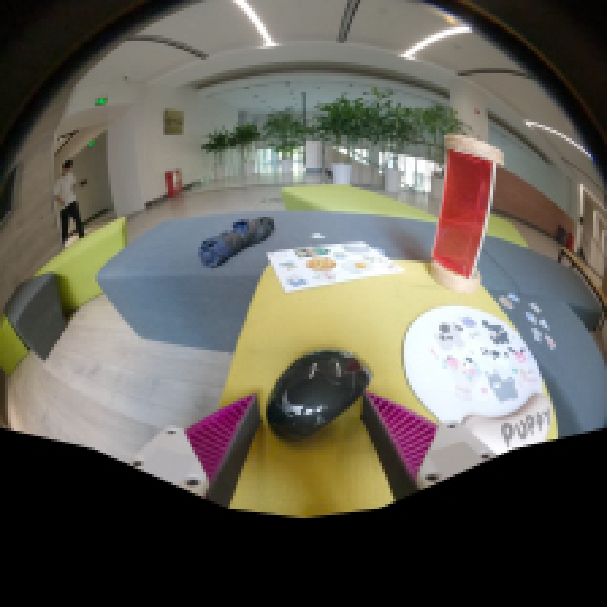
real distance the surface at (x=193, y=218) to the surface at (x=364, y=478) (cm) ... 101.8
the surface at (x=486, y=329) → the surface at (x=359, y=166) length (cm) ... 495.0
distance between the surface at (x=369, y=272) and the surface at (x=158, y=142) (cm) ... 540.7
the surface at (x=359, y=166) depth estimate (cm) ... 421.4
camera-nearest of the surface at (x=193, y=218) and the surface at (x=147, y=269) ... surface at (x=147, y=269)
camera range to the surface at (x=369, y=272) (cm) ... 38.0
